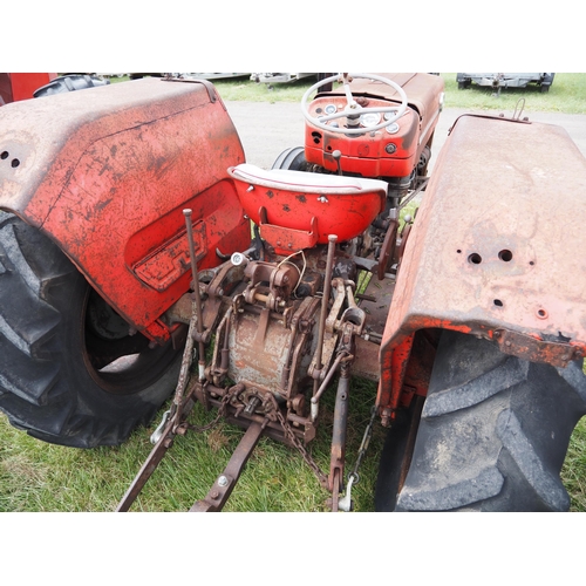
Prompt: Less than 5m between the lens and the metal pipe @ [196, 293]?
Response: Yep.

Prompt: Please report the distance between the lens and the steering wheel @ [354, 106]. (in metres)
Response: Relative to the camera, the steering wheel @ [354, 106] sits at a depth of 2.86m.

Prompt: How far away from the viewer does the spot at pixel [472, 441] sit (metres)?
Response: The spot at pixel [472, 441] is at a depth of 1.78m.

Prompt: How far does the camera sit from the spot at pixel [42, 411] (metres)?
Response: Looking through the camera, the spot at pixel [42, 411] is about 2.21m away.

